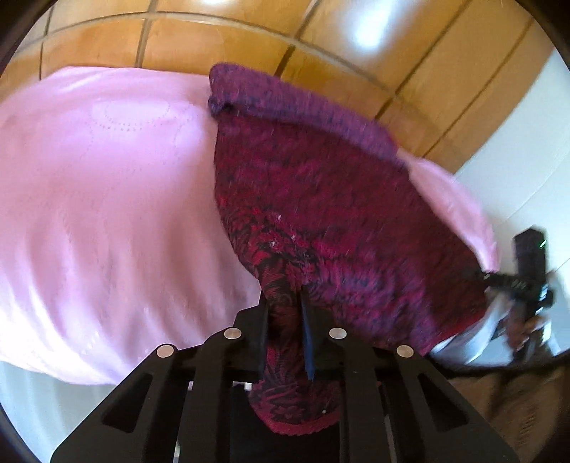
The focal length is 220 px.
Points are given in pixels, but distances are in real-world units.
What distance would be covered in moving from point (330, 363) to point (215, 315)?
99mm

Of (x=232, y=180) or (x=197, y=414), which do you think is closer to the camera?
(x=197, y=414)

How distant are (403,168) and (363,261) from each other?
0.329 meters

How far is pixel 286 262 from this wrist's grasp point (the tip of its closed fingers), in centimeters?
2.1

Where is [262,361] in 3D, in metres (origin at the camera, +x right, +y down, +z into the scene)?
(-0.007, 0.042, 0.067)

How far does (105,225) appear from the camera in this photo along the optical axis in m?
0.133

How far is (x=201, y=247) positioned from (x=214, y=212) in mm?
38

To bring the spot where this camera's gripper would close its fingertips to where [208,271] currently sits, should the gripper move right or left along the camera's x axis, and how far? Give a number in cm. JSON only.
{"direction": "left", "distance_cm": 5.5}

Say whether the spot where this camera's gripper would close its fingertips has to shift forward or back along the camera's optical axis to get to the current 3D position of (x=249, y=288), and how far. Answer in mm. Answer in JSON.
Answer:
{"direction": "forward", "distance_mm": 32}

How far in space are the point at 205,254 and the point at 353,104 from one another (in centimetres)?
71.3

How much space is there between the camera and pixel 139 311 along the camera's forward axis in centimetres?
11.8

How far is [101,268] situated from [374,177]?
1.157ft

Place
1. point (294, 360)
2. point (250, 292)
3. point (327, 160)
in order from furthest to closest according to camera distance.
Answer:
point (327, 160) > point (250, 292) > point (294, 360)

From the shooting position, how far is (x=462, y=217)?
1.692 ft

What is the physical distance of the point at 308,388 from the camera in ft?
0.319

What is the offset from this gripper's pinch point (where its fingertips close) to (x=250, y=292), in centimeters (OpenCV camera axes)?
(-2.4, 0.6, 3.1)

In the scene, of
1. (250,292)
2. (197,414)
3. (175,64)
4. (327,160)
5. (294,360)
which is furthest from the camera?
(175,64)

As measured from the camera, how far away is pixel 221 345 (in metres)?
0.069

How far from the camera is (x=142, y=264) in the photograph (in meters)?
0.134

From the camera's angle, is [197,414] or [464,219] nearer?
[197,414]

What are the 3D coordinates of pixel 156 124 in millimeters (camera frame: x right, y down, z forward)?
(-159, -143, 213)

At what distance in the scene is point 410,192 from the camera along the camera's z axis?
33.5cm

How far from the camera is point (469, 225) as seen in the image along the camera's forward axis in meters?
0.510

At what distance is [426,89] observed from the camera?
0.528m

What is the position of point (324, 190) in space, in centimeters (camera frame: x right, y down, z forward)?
(4.5, -5.3, 23.5)

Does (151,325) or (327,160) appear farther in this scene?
(327,160)

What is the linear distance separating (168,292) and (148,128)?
203 millimetres
